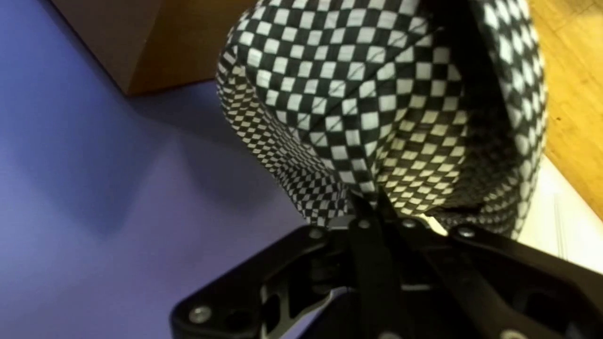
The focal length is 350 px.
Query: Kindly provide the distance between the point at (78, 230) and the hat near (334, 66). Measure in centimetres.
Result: 22.3
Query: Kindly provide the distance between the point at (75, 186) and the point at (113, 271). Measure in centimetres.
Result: 7.2
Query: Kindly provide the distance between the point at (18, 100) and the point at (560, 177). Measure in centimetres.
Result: 187.7
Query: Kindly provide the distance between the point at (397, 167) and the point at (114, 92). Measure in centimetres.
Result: 28.1
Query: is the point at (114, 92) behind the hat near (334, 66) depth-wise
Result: yep
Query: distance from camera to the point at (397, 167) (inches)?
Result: 6.7
